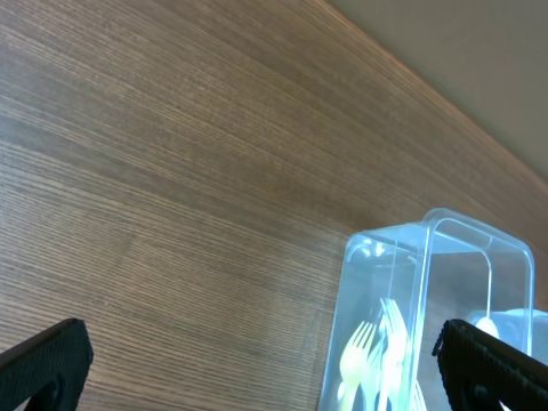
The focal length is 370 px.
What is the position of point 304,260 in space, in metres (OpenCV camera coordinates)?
(0.026, 0.048, 0.321)

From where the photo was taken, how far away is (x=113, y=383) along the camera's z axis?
0.785ft

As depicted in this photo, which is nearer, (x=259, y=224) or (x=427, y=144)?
(x=259, y=224)

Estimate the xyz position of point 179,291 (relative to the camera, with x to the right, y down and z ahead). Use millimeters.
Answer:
(-68, 63, 267)

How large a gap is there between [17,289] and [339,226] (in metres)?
0.251

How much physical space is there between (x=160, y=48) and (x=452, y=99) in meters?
0.339

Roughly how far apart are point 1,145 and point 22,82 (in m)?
0.044

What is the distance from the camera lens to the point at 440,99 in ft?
1.426

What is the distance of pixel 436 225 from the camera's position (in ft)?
0.862

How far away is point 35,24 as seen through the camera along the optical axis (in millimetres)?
242

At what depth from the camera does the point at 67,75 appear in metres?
0.248

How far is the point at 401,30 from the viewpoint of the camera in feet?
1.244

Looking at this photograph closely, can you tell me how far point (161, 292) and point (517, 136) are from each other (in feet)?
1.540

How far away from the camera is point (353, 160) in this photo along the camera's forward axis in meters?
0.360

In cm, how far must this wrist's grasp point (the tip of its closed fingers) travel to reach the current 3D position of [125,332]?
18.7

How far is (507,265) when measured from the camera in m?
0.318

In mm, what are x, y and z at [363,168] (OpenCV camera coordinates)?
(88, -36, 366)

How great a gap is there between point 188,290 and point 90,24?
0.203 metres

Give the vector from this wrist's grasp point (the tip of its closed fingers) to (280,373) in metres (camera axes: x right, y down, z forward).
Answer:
(0.008, 0.102, 0.203)

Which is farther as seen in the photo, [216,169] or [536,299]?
[536,299]

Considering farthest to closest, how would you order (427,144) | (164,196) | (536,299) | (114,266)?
(536,299), (427,144), (164,196), (114,266)

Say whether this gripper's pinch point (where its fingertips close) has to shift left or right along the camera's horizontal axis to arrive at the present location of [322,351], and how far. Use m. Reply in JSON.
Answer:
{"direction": "right", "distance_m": 0.045}

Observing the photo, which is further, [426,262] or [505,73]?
[505,73]

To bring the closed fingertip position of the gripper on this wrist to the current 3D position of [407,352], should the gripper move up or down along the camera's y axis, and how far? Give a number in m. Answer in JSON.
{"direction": "down", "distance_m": 0.064}

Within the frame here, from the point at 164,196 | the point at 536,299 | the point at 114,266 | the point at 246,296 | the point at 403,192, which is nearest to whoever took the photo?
the point at 114,266

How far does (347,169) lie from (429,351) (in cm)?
20.4

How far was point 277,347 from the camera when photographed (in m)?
0.299
